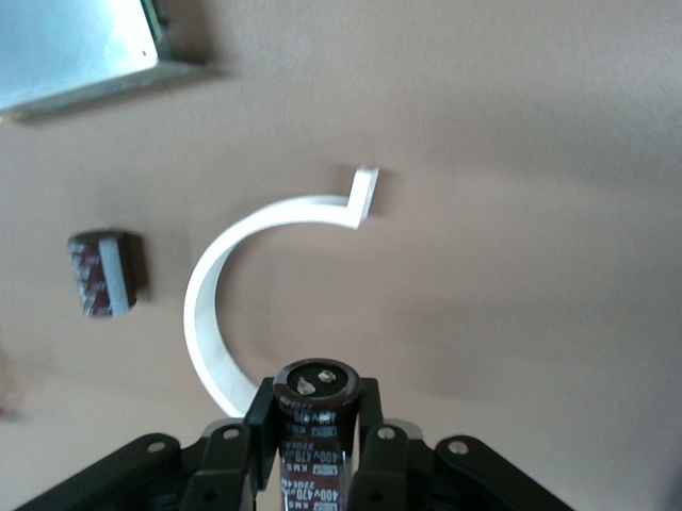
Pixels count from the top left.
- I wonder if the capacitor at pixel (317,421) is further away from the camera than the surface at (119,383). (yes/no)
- no
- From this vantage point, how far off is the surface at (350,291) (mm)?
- 235mm
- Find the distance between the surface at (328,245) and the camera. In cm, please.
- 22.7cm
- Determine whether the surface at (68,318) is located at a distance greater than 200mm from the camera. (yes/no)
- yes
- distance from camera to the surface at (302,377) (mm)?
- 140mm
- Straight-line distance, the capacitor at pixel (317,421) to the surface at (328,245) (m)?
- 0.115m
